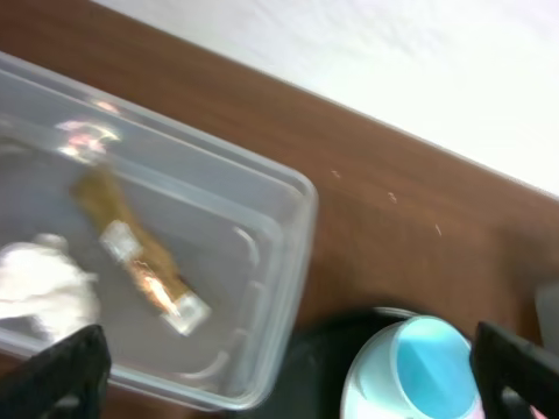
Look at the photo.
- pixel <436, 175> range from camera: 21 inches
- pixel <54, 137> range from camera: 15 inches
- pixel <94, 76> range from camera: 18 inches
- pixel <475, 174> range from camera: 22 inches
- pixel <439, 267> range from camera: 18 inches
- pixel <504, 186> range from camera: 22 inches
